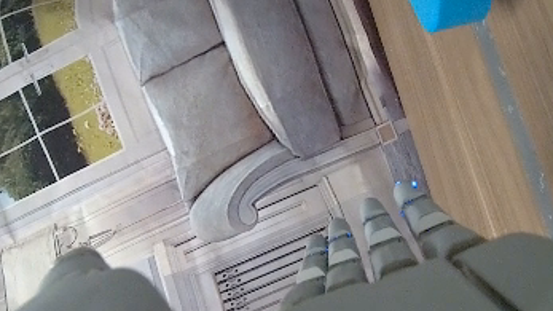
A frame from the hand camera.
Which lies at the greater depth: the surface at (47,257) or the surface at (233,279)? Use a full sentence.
Comparing how far the surface at (47,257) and the surface at (233,279) are from the camera, the farther is the surface at (47,257).
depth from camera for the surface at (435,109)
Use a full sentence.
From where the picture was taken, the surface at (435,109) is about 38.1cm away.
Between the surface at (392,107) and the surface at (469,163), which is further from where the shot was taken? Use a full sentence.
Measured from the camera, the farther of the surface at (469,163) and the surface at (392,107) is the surface at (392,107).
